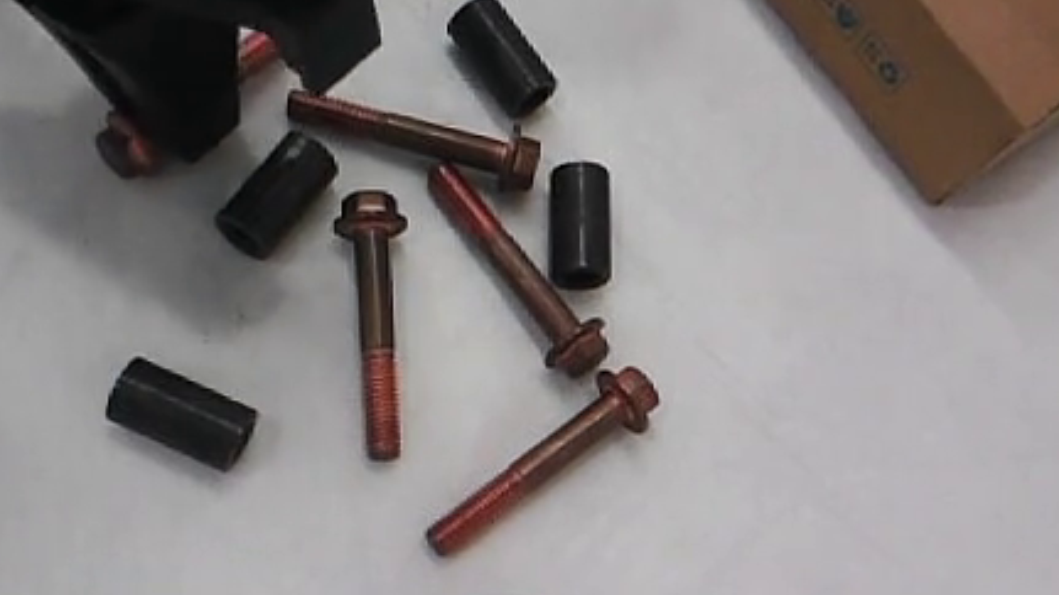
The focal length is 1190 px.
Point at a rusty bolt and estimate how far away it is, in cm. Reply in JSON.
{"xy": [509, 158], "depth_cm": 34.3}
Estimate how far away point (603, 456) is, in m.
0.337
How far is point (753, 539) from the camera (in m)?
0.337
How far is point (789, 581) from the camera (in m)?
0.335
